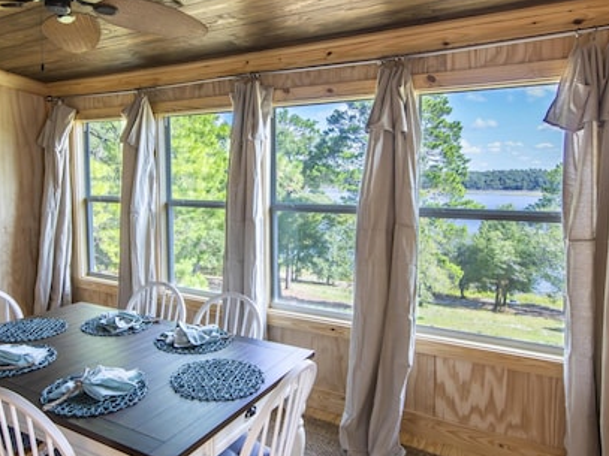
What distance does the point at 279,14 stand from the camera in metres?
2.51

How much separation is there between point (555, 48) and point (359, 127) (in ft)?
3.40

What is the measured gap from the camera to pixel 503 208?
105 inches

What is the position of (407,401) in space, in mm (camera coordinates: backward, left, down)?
(-2801, -588, 1013)

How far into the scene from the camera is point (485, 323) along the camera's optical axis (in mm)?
2730

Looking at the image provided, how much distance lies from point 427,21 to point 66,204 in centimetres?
309

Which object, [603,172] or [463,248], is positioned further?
[463,248]

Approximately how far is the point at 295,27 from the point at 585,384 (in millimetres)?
2306

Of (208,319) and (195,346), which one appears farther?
(208,319)

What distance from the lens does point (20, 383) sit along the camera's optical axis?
5.26ft

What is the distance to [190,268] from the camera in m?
3.62

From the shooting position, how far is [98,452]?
1.35 m

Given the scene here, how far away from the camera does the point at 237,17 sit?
99.7 inches

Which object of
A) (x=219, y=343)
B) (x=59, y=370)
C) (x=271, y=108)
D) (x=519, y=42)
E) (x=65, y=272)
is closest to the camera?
(x=59, y=370)

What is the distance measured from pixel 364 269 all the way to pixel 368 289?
4.3 inches

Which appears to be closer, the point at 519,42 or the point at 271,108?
the point at 519,42

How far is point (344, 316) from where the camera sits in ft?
10.0

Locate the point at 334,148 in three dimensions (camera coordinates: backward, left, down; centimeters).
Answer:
(-306, -18, -50)

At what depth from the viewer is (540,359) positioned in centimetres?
253

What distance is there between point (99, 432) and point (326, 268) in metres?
1.96

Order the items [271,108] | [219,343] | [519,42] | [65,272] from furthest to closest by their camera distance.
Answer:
[65,272] > [271,108] > [519,42] > [219,343]

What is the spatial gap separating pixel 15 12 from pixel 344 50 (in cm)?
181

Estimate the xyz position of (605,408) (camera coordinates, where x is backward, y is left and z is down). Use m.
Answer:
(-2.20, -1.29, 0.79)
